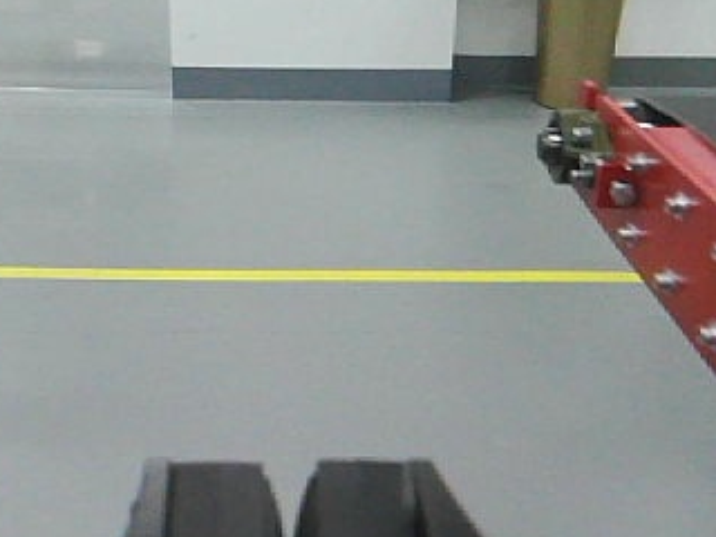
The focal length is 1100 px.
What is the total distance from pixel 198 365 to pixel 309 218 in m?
0.775

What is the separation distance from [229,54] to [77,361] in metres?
1.812

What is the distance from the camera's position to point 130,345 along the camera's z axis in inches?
80.52

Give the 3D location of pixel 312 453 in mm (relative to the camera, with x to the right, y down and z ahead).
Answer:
(-73, 292, 1767)

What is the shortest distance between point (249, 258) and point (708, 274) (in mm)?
1781

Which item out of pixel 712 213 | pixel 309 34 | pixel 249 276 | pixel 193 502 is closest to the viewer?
pixel 193 502

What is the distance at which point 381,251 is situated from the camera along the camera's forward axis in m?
2.504

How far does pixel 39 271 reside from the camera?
2.324 m

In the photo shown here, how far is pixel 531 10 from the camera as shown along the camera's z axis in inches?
146.06

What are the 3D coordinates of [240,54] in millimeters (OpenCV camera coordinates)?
(-382, -698, 3576)

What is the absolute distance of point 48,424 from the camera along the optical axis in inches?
70.66

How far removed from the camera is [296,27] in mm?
3554

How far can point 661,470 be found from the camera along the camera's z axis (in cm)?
176.5

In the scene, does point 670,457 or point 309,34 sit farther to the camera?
point 309,34

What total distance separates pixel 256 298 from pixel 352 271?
0.798 feet

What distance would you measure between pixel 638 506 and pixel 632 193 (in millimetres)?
949

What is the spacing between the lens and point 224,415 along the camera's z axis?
1.845 m

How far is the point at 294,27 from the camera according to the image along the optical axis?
3.554 meters

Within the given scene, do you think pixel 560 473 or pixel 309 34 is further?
pixel 309 34

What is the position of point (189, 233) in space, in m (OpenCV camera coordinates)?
(-0.392, -0.082, 2.550)

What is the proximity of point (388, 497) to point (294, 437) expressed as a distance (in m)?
1.703

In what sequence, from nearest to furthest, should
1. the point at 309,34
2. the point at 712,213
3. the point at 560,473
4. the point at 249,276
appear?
the point at 712,213 → the point at 560,473 → the point at 249,276 → the point at 309,34
